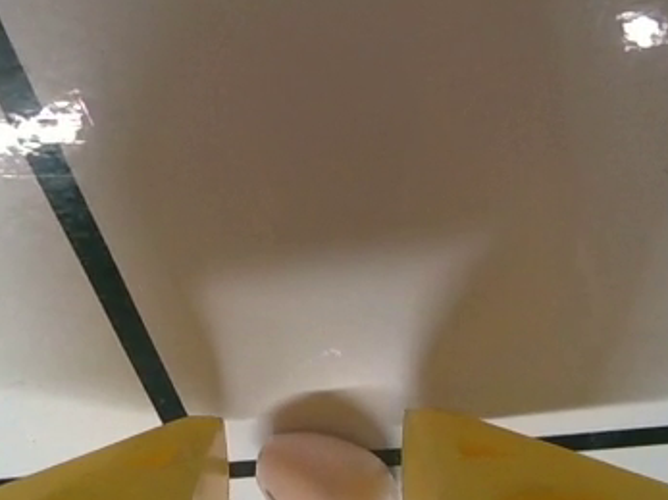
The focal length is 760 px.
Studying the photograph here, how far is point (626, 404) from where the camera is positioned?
0.10 meters

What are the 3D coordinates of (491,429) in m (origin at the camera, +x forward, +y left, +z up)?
(0.086, -0.017, -0.019)

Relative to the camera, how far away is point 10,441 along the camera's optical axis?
0.11 m

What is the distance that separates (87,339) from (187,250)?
20 millimetres

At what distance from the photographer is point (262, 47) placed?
2.58 inches

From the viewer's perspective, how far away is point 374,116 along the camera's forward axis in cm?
7.0

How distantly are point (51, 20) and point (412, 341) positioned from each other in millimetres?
53

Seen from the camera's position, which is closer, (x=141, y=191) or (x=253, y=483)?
(x=141, y=191)

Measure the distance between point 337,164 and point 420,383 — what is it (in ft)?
0.11

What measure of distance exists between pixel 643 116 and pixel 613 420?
45mm

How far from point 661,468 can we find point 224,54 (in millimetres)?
81

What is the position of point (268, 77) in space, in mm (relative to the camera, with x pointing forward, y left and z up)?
(68, 6, 16)

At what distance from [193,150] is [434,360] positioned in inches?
1.55

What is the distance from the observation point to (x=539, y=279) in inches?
3.29

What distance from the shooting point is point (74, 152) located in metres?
0.07

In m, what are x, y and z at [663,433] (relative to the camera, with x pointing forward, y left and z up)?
(0.101, -0.042, -0.023)

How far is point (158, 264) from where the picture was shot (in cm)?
8.3

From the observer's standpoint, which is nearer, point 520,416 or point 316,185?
point 316,185

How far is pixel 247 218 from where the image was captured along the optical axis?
79mm

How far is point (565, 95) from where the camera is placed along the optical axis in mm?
68
